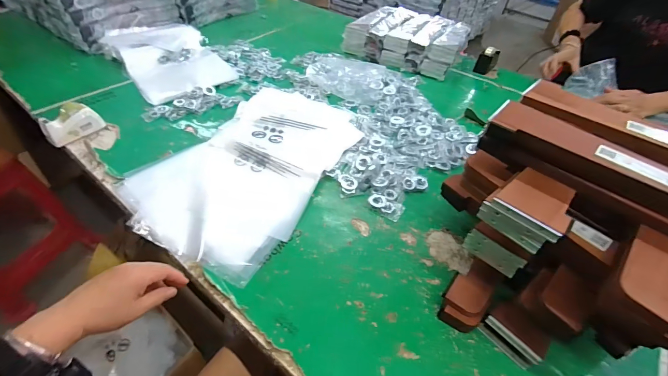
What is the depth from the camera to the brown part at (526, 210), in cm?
42.3
